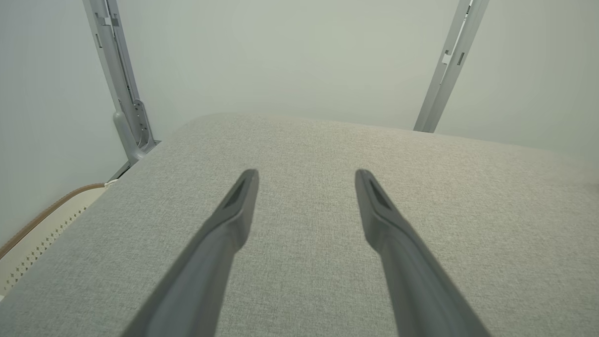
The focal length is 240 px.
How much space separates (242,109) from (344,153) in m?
0.542

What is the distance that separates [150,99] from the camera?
2.748 feet

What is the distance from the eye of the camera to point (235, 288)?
214 millimetres

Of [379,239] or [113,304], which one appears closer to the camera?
[379,239]

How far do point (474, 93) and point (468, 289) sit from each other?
723mm

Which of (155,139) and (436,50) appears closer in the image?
(436,50)

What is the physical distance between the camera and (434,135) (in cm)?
51.1

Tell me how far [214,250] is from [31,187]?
2.191ft

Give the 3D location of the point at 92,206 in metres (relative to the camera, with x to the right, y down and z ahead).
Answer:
(-0.266, 0.049, 0.300)

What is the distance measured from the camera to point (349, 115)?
80.5cm

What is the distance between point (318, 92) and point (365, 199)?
73.0cm

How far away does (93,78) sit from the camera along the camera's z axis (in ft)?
2.035

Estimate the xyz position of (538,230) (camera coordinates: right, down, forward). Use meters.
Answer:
(0.293, 0.076, 0.284)

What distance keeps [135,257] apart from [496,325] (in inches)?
13.23

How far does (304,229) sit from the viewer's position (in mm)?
265

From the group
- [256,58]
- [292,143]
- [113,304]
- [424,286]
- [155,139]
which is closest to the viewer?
[424,286]

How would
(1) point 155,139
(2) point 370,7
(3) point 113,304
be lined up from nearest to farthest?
(3) point 113,304
(2) point 370,7
(1) point 155,139

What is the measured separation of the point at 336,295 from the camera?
0.215m

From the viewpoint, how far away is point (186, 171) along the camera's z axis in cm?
33.8

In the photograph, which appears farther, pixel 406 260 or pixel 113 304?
pixel 113 304

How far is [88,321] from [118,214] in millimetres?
120

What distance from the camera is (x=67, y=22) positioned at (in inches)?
20.35

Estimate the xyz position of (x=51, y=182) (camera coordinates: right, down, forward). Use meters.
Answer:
(-0.560, 0.032, 0.519)
